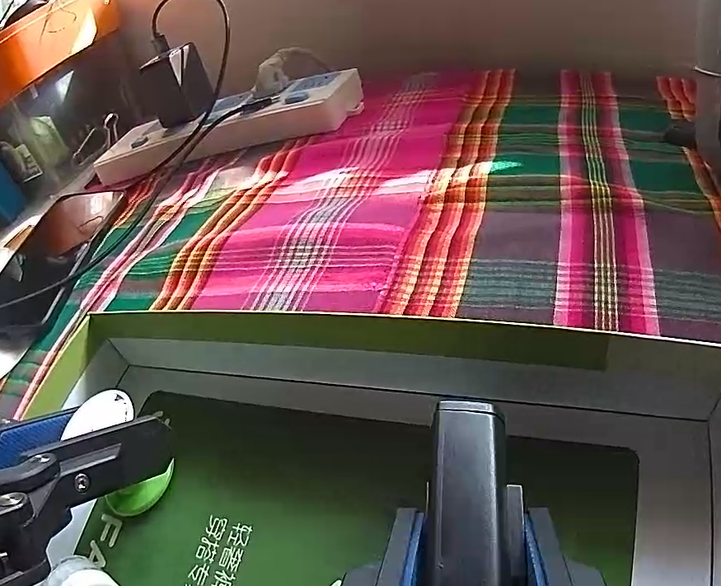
| line length the black bar at [466, 521] to the point at [434, 139] | 25.7 centimetres |
| farther from camera (the black bar at [466, 521] vs the point at [636, 404]) | the point at [636, 404] |
| depth to the point at [434, 139] | 31.0 centimetres |
| deeper of the point at [244, 319] and the point at [536, 517] | the point at [244, 319] |
| the point at [625, 299] observed depth | 17.4 centimetres |
